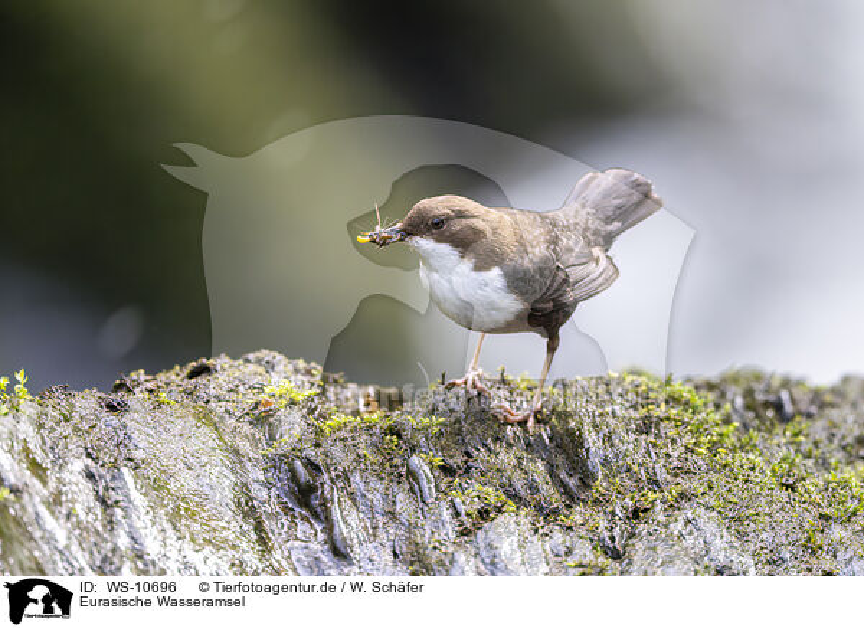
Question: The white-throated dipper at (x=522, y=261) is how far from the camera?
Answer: 510 mm.

